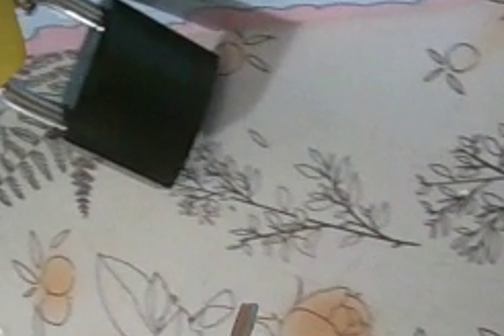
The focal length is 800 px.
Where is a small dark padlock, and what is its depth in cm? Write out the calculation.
Position in the image: (138, 97)
Edges: (68, 141), (134, 9)
Apparent size = sqrt((134 - 68)**2 + (141 - 9)**2) = 148 px
Real size ~ 3.1 cm
Depth = focal length * real size / apparent size = 800 * 3.1 / 148 = 16.8 cm
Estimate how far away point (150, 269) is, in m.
0.185
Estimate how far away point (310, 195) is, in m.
0.164
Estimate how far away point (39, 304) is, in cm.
20.3
